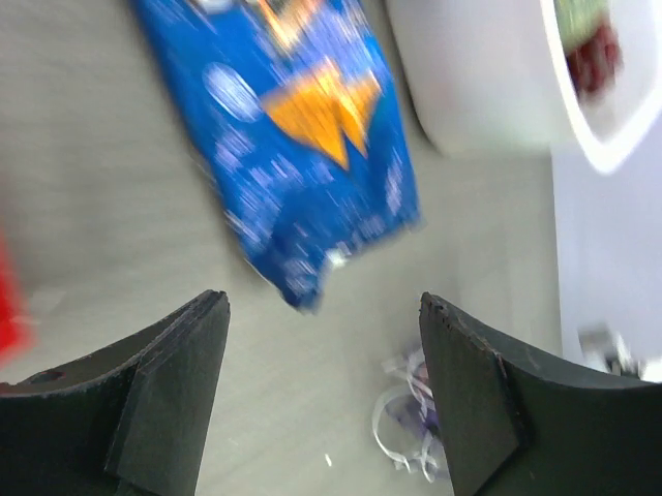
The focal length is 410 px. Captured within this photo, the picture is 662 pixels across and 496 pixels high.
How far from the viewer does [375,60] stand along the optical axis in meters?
0.304

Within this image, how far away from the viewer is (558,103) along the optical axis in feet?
0.915

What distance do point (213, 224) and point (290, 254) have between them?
0.173 feet

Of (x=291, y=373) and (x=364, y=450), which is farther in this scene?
(x=364, y=450)

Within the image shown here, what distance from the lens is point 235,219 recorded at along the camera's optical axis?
0.251 m

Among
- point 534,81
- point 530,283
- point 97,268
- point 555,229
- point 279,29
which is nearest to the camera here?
point 97,268

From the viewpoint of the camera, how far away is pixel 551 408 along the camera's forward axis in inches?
2.41

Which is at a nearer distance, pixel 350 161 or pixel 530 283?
pixel 350 161

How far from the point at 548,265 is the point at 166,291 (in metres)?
0.586

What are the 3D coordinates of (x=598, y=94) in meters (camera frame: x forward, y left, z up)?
(0.453, -0.300, 0.176)

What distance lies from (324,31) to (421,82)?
0.117 m

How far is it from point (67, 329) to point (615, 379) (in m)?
0.231

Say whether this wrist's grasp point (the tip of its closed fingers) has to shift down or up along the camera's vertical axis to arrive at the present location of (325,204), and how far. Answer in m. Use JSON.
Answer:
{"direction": "up", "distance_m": 0.049}

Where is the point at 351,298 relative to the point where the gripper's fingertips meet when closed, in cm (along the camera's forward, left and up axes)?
(19.2, -1.9, -2.2)

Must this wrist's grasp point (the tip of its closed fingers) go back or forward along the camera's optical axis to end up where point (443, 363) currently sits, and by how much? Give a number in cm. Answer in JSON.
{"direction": "back", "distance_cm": 3.3}

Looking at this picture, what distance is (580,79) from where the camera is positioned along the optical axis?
1.422 feet

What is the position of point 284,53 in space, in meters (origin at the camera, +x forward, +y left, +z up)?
(0.263, 0.031, 0.128)

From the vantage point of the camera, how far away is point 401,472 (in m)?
0.394

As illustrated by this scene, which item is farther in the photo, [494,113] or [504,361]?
[494,113]

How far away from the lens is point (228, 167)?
0.242m

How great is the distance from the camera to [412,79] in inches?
14.36

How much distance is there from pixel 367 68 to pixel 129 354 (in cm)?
27.6

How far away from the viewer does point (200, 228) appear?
252 mm

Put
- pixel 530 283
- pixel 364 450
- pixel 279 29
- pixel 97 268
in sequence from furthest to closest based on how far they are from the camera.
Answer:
pixel 530 283 → pixel 364 450 → pixel 279 29 → pixel 97 268

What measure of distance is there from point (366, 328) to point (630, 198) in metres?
0.508

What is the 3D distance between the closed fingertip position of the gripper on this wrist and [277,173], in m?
0.131

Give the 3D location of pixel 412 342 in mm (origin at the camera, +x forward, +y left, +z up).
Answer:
(399, -79, -91)
